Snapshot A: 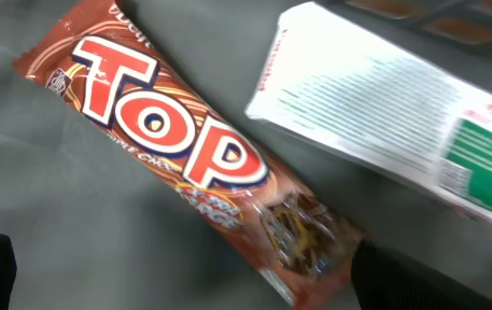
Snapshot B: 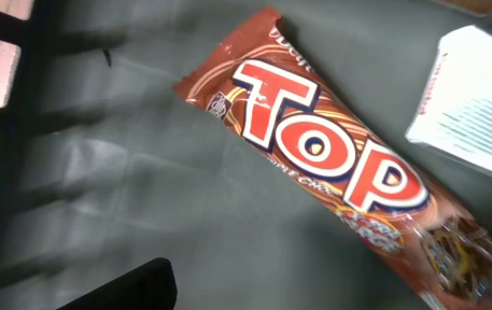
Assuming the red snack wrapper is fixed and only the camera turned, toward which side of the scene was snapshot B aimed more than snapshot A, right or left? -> left
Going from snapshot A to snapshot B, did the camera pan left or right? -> left
